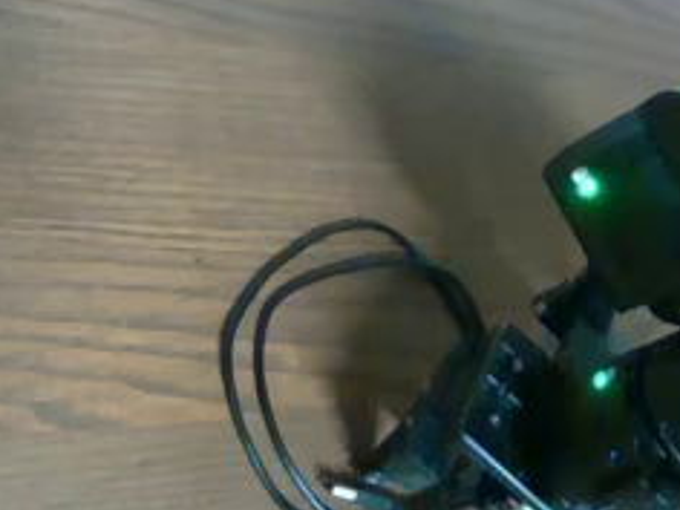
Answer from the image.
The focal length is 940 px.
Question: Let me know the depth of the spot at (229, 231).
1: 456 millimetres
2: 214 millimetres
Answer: 1

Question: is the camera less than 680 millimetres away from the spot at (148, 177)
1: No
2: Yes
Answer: 2

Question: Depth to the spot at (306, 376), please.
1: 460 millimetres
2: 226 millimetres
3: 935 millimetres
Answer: 1

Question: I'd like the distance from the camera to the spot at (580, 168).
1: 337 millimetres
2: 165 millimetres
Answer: 1

